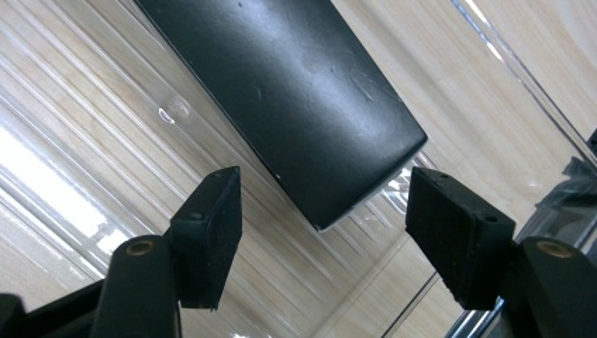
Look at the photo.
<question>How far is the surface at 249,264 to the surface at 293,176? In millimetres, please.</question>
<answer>Just about 72mm.</answer>
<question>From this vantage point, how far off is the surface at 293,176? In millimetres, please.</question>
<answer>About 94mm from the camera.</answer>
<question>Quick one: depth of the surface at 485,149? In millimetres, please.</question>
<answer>Close to 175mm.</answer>
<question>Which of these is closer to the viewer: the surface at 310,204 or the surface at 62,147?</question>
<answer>It's the surface at 310,204.</answer>
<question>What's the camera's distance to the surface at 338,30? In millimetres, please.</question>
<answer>It's roughly 95mm from the lens.</answer>
